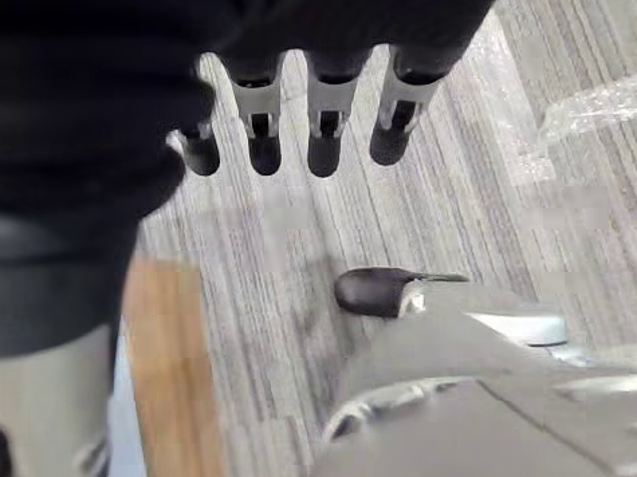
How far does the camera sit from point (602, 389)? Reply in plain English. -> About 14.4 cm from the camera.
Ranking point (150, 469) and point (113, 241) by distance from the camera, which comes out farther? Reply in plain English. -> Point (150, 469) is farther.
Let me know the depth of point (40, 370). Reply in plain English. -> Depth: 6.0 cm.
